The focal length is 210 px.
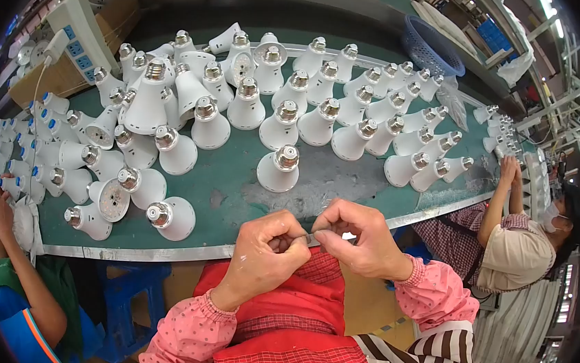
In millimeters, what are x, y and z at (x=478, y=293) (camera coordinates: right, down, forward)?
(702, 409, 459)

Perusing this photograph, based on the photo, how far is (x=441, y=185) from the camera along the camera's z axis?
42.3 cm

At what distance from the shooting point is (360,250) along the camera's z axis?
8.56 inches

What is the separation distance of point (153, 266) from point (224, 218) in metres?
0.785

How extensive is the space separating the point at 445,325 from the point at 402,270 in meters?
0.177

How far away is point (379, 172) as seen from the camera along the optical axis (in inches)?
15.23

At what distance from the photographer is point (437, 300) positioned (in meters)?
0.210

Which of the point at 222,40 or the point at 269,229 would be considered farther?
the point at 222,40

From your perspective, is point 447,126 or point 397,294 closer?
point 397,294

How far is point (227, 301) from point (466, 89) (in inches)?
54.49

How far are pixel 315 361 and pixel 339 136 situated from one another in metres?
0.350

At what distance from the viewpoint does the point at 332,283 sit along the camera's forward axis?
0.439 m

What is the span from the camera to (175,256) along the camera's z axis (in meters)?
0.272

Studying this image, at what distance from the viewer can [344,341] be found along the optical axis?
24.6 centimetres

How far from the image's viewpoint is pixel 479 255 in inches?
18.64

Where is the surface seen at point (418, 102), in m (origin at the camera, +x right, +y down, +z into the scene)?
(0.361, -0.226, 0.487)

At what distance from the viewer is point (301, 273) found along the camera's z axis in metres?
0.431

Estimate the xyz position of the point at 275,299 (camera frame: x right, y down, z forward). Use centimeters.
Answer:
(-2.9, 22.9, 36.5)

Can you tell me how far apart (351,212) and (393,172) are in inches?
8.42

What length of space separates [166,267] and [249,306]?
0.763 m

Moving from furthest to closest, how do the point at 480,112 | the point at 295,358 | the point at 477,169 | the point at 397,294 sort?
the point at 480,112 → the point at 477,169 → the point at 397,294 → the point at 295,358

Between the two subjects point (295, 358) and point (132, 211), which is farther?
point (132, 211)

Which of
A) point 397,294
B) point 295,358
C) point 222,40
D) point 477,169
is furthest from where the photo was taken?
point 477,169
